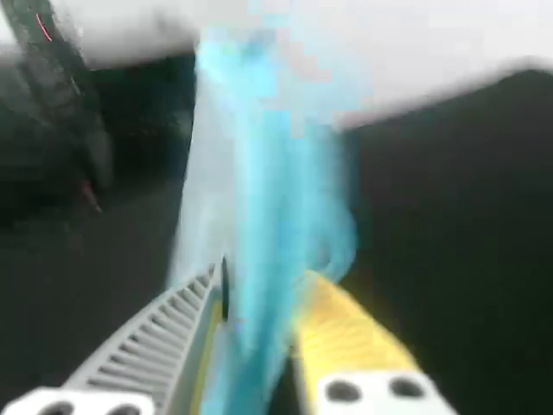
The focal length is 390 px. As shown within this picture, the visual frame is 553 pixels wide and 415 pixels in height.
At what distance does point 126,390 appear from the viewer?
0.078m

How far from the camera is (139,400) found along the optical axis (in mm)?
73

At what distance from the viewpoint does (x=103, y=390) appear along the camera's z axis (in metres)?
0.076

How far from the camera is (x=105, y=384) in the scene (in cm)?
7.8

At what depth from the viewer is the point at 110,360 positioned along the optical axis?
0.275 feet

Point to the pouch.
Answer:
(260, 199)

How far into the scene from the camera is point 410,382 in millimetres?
79

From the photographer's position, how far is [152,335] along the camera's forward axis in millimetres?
93

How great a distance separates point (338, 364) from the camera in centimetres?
8.6
